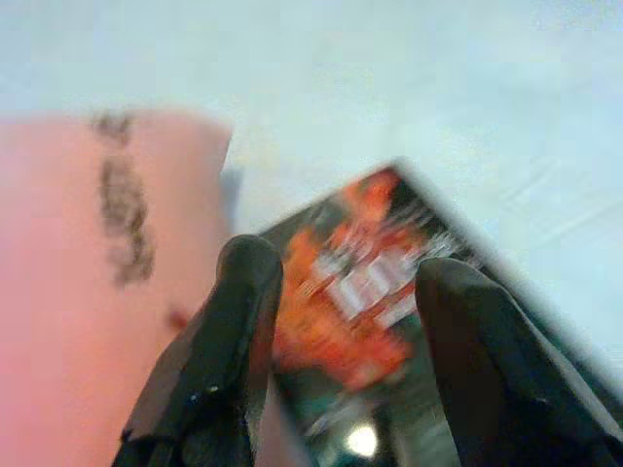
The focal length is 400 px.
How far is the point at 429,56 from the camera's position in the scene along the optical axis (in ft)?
1.22

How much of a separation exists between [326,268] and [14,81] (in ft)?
1.36

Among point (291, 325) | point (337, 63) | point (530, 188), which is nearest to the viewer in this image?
point (291, 325)

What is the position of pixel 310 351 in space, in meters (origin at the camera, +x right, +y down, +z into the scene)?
(-0.003, 0.060, 0.203)

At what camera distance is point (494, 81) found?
13.45 inches

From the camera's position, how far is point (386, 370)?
194mm

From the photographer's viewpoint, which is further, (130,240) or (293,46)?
(293,46)

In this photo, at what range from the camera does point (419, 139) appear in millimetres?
305

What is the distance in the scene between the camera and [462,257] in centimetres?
23.5

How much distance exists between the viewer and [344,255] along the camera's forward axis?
0.24 m

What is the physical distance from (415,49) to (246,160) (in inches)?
8.15

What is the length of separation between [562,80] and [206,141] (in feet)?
1.00

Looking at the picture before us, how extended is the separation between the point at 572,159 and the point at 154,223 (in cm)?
28.2

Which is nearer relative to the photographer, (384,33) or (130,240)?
(130,240)

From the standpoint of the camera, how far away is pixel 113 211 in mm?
167

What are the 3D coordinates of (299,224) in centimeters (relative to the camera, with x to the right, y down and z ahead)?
(-1.0, -0.7, 25.8)

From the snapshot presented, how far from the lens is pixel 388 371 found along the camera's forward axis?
0.19 metres

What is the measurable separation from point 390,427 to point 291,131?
0.756ft

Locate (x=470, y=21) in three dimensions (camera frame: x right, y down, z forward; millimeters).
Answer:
(159, -219, 403)

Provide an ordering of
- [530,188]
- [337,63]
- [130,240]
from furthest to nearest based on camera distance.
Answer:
[337,63]
[530,188]
[130,240]

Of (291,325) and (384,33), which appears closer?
(291,325)

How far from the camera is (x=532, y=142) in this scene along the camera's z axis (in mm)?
294
